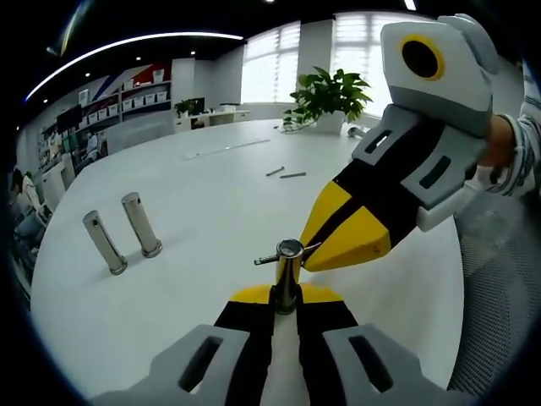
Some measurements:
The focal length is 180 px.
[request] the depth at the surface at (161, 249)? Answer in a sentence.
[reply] That's 15.3 cm.
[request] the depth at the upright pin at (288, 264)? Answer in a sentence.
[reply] That's 8.7 cm.
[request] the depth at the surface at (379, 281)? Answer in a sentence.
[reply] That's 13.7 cm.
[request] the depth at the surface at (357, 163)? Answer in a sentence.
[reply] That's 10.3 cm.
